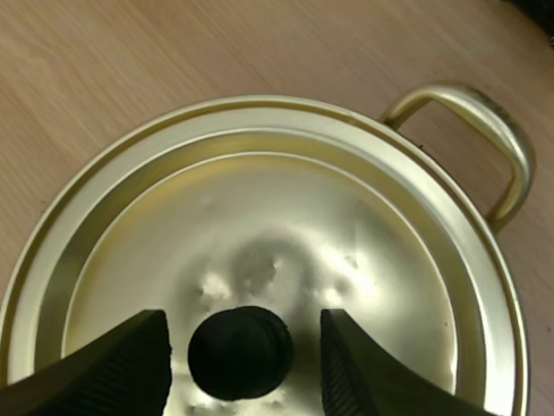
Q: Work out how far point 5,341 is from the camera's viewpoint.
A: 15.4 centimeters
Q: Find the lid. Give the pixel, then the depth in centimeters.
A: 262,228, 15.8 centimeters
